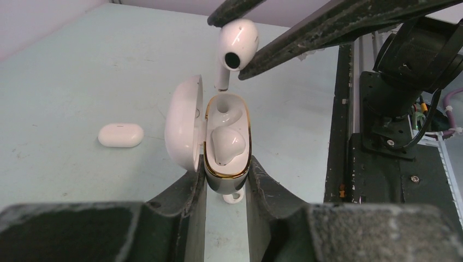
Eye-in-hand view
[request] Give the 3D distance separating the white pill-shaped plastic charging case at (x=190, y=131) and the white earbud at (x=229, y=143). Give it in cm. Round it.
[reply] 2 cm
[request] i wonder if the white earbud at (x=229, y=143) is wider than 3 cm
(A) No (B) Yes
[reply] (A)
